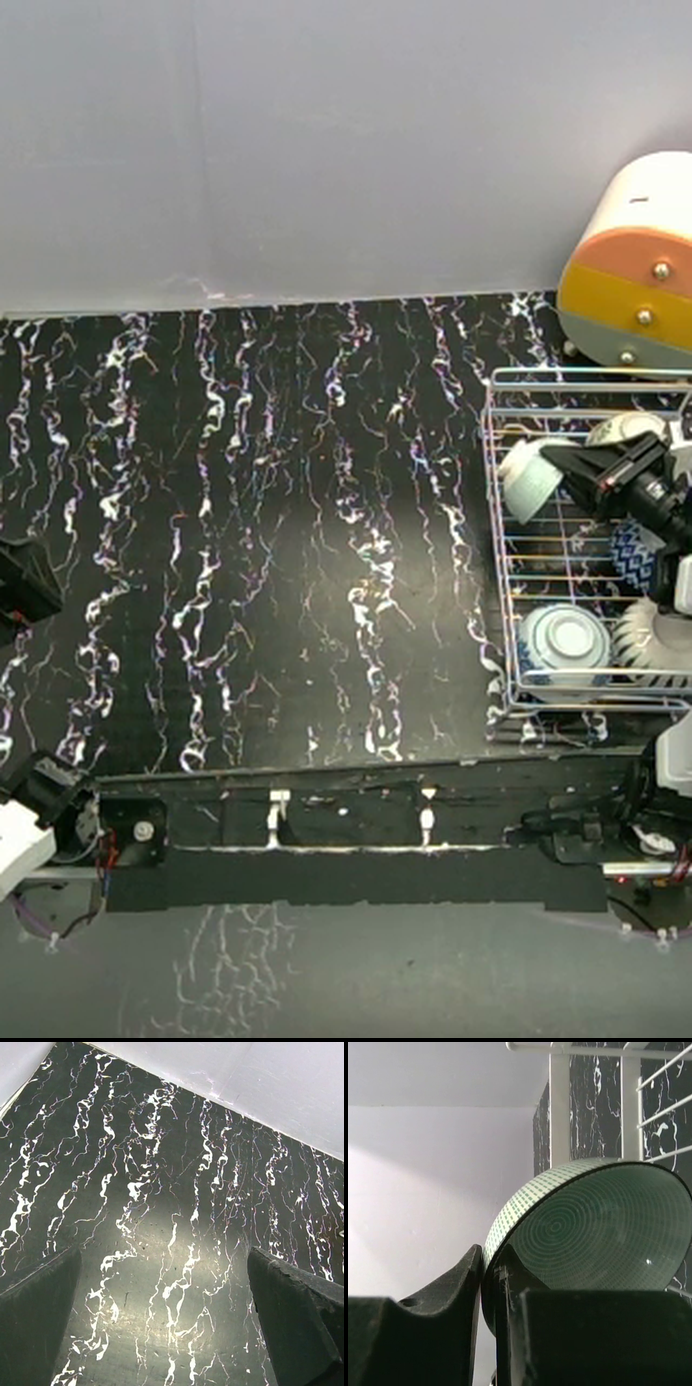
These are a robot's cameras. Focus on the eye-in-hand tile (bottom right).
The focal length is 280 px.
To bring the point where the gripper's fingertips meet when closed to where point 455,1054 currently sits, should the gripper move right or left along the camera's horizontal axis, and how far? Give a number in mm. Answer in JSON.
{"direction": "left", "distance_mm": 134}

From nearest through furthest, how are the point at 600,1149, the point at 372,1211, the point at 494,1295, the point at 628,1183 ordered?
the point at 494,1295 → the point at 628,1183 → the point at 600,1149 → the point at 372,1211

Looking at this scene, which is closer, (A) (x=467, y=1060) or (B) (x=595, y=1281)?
(B) (x=595, y=1281)

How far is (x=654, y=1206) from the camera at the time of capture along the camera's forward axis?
15.1 cm

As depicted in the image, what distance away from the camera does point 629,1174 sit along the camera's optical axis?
0.461ft

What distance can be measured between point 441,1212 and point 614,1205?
84.4cm

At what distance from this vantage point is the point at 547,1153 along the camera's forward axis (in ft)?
2.419

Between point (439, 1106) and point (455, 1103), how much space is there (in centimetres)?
6.1

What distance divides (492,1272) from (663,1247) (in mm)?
101

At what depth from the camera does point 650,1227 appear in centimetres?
16.1

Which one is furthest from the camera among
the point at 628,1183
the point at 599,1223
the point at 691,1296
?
the point at 691,1296

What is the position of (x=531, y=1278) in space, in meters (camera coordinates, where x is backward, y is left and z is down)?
(-0.094, -0.004, 0.022)

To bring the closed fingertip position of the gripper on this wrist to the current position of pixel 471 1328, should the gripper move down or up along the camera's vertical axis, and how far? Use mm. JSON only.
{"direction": "down", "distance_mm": 23}

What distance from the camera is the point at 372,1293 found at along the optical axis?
0.926 metres

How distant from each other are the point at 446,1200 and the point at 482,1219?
138 millimetres

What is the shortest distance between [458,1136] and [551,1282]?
849 millimetres

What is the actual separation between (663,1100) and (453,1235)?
0.800m

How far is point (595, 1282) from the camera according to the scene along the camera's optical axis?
0.182 metres

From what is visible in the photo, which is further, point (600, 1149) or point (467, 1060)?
point (467, 1060)

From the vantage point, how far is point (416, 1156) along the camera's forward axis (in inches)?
36.56

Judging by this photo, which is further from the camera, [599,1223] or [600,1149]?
[600,1149]

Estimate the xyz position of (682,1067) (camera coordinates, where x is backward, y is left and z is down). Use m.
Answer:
(-0.227, -0.127, -0.115)

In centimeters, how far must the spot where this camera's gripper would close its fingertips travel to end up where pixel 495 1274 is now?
3.1

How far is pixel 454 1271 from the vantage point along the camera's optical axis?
0.100 m

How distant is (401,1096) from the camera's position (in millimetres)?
854

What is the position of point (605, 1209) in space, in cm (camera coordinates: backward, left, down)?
(-16.5, -4.9, -0.3)

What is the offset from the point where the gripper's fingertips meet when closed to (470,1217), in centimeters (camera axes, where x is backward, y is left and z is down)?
(-80.5, 15.2, -0.5)
